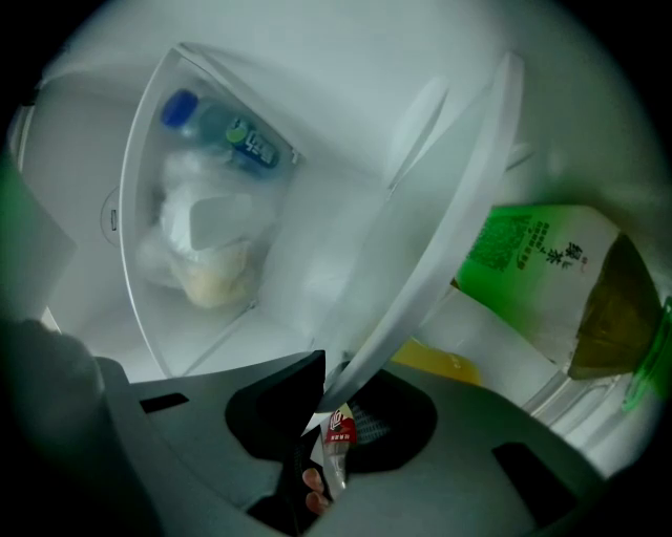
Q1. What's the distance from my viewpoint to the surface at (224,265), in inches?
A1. 9.3 in

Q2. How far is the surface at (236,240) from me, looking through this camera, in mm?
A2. 239 mm

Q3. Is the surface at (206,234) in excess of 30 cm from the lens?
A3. no

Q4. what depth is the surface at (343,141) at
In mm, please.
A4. 170 mm

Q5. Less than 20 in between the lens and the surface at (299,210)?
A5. yes

